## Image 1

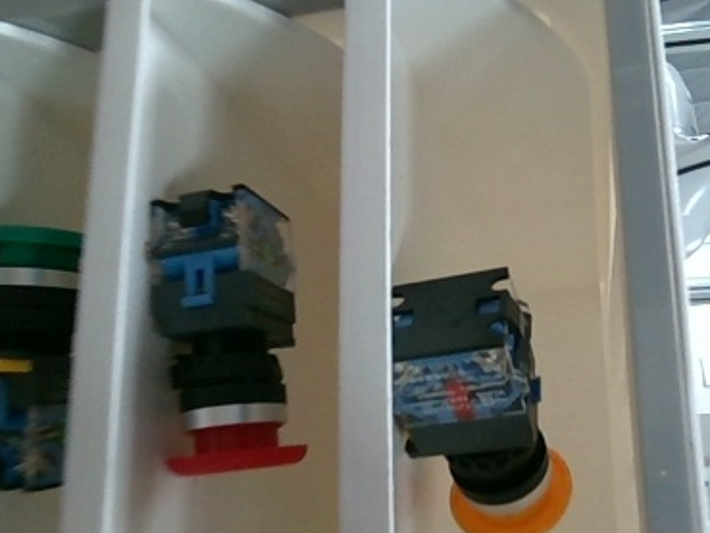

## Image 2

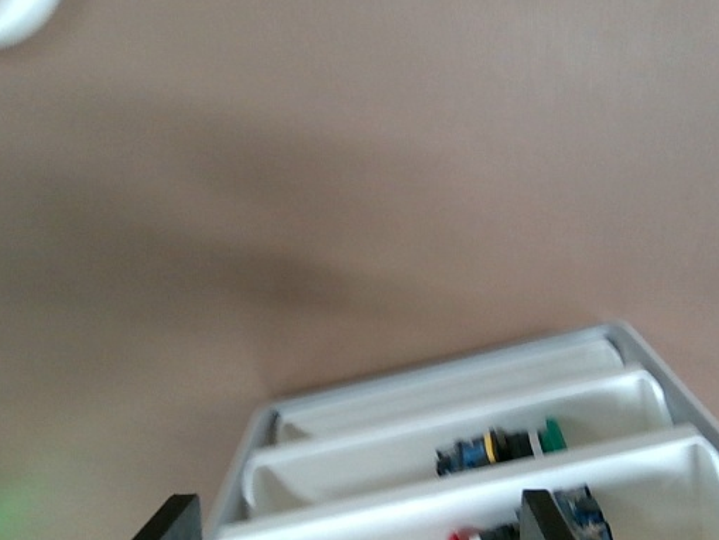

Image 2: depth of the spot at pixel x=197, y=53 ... 348 mm.
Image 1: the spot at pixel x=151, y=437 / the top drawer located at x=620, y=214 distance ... 126 mm.
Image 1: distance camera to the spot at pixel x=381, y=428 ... 161 mm.
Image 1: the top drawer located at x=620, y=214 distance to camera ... 158 mm.
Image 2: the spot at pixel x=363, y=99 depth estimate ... 349 mm.
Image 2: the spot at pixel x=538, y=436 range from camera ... 304 mm.
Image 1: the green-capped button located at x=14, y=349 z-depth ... 219 mm.
